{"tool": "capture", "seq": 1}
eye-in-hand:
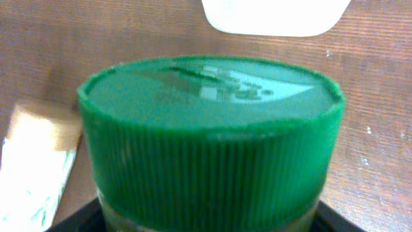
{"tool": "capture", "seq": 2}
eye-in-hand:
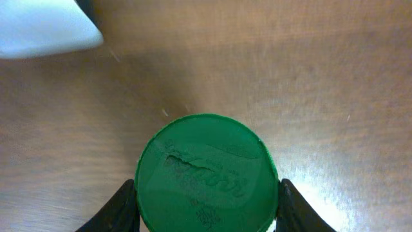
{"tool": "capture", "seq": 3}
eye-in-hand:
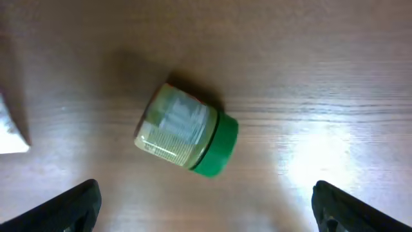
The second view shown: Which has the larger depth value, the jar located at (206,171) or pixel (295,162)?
The farther one is pixel (295,162).
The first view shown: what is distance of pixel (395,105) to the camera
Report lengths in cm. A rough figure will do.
It's 14 centimetres away.
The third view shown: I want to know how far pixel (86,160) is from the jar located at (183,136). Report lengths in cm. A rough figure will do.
Around 18 centimetres, point to point.
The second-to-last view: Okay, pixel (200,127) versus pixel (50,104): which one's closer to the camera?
Pixel (200,127) is the nearer one.
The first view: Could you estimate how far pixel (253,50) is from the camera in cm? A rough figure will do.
Pixel (253,50) sits about 16 centimetres away.
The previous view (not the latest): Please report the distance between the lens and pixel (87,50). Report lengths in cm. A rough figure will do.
Pixel (87,50) sits about 16 centimetres away.
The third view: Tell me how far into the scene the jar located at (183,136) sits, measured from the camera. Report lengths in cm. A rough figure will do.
Its depth is about 19 centimetres.
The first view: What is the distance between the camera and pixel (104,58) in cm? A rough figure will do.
About 19 centimetres.
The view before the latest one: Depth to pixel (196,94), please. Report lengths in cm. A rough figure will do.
Around 17 centimetres.
